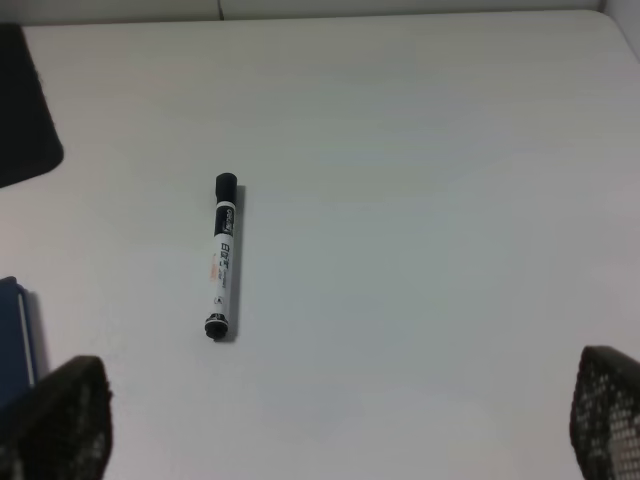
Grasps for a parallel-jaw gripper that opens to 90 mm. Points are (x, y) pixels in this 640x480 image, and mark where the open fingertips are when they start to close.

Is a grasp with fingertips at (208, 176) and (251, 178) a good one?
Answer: No

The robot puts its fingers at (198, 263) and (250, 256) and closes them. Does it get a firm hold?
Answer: Yes

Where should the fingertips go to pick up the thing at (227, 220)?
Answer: [[200, 255], [248, 253]]

